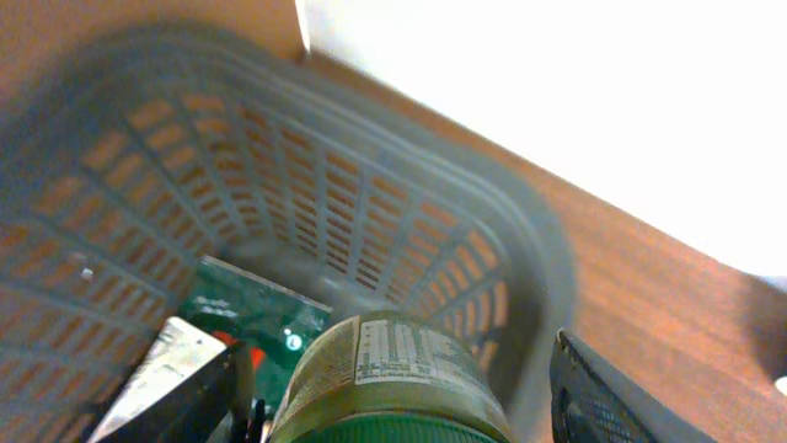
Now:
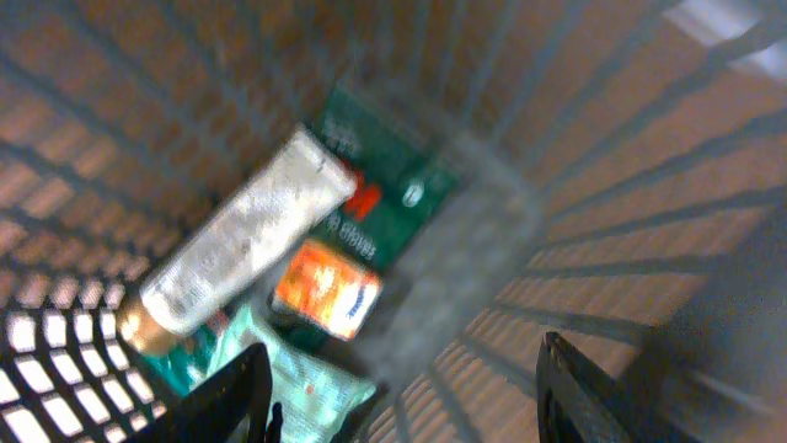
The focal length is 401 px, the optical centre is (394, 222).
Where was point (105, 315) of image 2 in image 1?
out of view
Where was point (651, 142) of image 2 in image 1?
[446, 277]
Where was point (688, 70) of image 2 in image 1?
[443, 237]
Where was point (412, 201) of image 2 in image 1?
[295, 343]
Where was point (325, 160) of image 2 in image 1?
[202, 337]
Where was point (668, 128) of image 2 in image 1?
[451, 269]
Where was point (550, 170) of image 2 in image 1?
[399, 293]
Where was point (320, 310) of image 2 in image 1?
out of view
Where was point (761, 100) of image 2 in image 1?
[484, 258]
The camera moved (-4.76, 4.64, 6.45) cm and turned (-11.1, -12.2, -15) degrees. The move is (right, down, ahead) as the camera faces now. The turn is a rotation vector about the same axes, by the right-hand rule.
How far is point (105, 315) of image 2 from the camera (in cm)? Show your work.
Same point in image 1: out of view, so can't triangulate
Estimated depth: about 32.8 cm
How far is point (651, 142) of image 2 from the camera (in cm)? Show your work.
Same point in image 1: (446, 277)
Lens distortion: small
Without the rotation = (446, 277) rotated by (11.1, 12.2, 15) degrees = (528, 224)
Parallax in x = 528 - 651 = -123 px
Pixels from centre = 528 - 394 = 134 px
Depth = (focal length * move right - pixels from centre * move ahead) / parallax = (401 * (-4.76) - 134 * 6.45) / (-123) = (-1908.76 - 864.3) / (-123) = -2773.06 / (-123) = 22.5 cm
